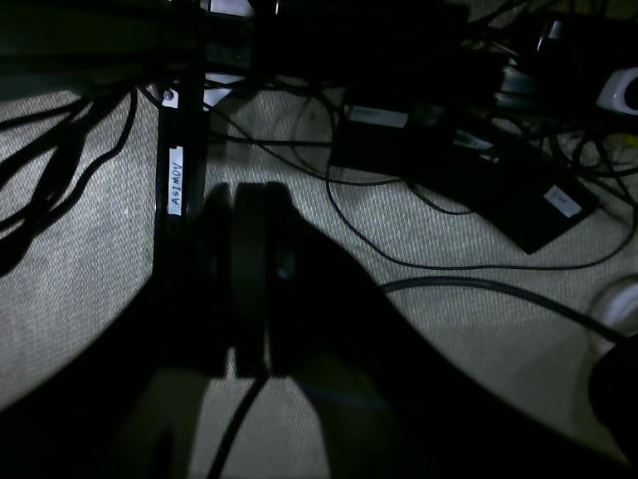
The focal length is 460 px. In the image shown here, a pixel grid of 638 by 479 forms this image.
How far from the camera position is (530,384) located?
83.4 cm

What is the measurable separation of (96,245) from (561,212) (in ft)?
2.301

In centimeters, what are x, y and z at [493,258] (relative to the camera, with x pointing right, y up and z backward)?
(27.4, -3.1, -74.3)

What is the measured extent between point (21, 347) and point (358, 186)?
652mm

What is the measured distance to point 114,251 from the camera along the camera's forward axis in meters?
0.697

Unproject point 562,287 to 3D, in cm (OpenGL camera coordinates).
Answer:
(38.7, -7.8, -75.7)

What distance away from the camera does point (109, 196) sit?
2.166 ft

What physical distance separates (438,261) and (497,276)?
98 mm

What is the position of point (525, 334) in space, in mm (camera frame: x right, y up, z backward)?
(346, -160, -792)

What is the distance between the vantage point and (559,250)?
2.410 ft

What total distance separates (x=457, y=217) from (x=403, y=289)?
144mm

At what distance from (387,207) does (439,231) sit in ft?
0.303

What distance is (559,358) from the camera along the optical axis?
81.1cm

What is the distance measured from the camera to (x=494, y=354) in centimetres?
80.8

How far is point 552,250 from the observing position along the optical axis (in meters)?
0.735

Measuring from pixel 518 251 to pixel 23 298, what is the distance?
812 mm

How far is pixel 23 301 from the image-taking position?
2.397 ft

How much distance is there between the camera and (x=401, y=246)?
736 mm
